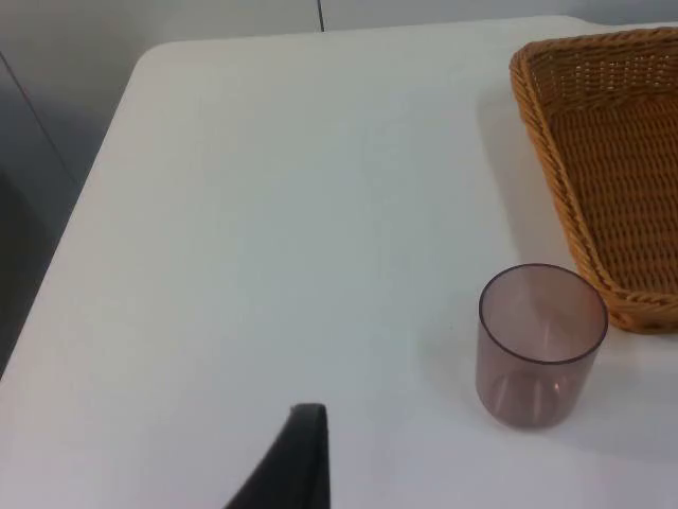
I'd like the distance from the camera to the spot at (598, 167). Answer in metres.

0.566 m.

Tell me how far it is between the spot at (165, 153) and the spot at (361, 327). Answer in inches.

11.4 in.

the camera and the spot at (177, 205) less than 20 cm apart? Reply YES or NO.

NO.

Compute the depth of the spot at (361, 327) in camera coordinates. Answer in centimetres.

48.0 cm.

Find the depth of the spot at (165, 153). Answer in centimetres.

63.8 cm.

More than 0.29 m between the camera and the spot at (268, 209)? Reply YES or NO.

YES.

